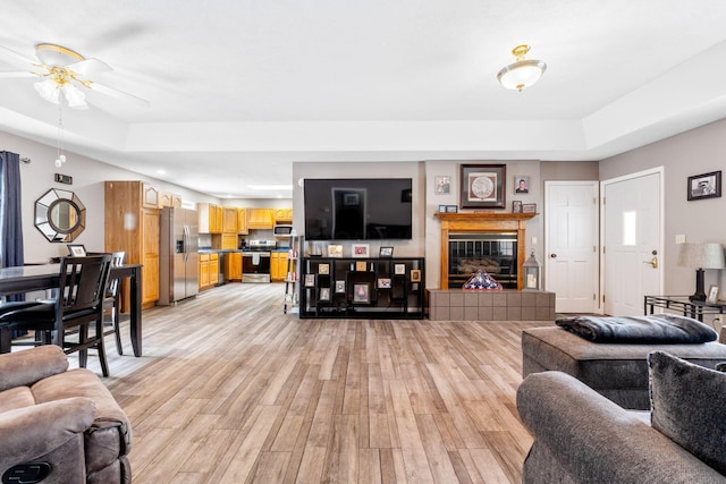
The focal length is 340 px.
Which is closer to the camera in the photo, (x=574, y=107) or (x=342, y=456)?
(x=342, y=456)

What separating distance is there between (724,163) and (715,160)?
0.12 m

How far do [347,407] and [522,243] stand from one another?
12.7ft

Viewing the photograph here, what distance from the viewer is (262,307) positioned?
5605 millimetres

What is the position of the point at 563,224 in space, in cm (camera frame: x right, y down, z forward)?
(304, -26, 511)

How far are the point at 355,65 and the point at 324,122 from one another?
151cm

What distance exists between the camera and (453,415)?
2107mm

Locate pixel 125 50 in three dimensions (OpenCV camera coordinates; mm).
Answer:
(-1934, -1560, 2738)

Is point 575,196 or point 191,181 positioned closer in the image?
point 575,196

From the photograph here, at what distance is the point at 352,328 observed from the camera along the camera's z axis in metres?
4.32

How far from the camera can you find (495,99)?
3744mm

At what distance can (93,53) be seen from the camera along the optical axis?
2764 mm

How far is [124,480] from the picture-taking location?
1.17 metres

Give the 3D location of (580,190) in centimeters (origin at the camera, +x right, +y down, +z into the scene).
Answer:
(330, -78, 511)

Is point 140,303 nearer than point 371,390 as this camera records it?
No

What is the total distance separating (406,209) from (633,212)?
2.97 m

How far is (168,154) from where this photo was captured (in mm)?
4789

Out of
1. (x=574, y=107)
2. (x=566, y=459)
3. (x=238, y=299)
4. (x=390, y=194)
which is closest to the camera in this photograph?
(x=566, y=459)

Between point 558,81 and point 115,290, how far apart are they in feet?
15.5

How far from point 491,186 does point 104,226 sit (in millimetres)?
5934

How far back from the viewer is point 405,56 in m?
2.86

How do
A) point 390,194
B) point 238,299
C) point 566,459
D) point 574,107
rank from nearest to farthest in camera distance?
1. point 566,459
2. point 574,107
3. point 390,194
4. point 238,299

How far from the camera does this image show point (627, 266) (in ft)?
14.9
